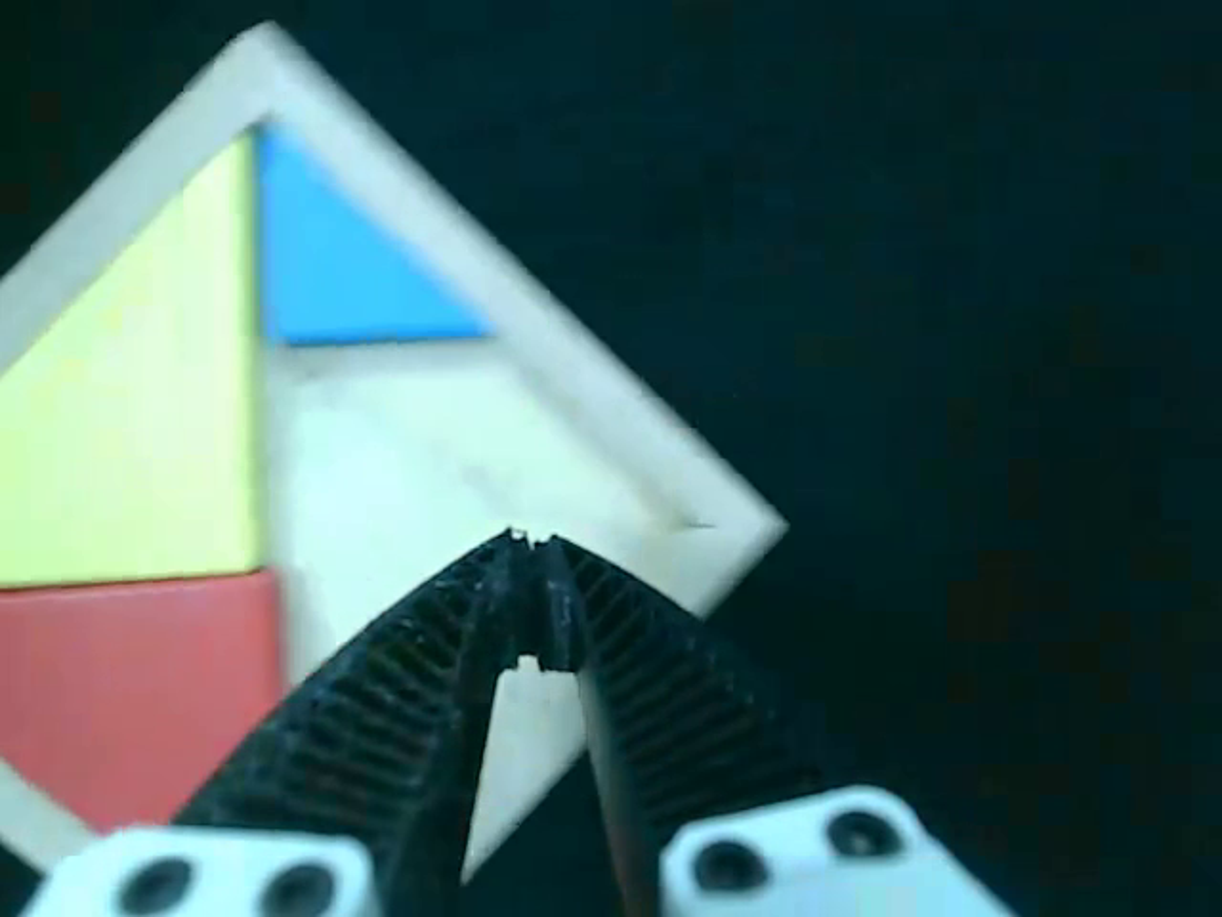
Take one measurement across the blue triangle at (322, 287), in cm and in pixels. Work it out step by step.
Physical size ≈ 2.5 cm
Edges: (275, 337), (381, 226)
Size in the image = √((381 - 275)² + (337 - 226)²) = 153 px
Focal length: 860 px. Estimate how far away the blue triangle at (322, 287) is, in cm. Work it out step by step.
Distance = focal length · physical size / size in the image = 860 · 2.5 / 153 = 14.1 cm
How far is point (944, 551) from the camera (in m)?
0.16
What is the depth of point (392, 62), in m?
0.15
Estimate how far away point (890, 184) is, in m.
0.16
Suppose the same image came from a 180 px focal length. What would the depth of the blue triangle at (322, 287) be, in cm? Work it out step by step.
Distance = focal length · physical size / size in the image = 180 · 2.5 / 153 = 2.9 cm
